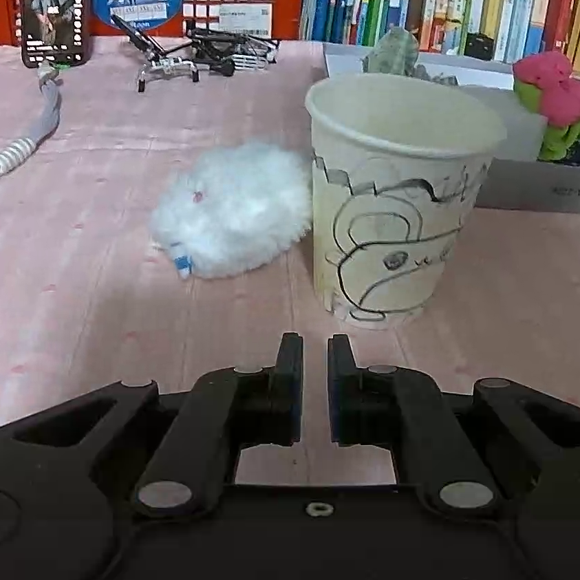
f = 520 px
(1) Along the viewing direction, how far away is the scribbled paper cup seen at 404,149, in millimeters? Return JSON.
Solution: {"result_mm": 160}
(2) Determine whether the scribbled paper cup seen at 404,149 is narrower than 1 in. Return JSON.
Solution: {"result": false}
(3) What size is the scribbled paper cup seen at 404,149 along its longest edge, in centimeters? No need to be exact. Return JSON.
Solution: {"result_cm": 10}
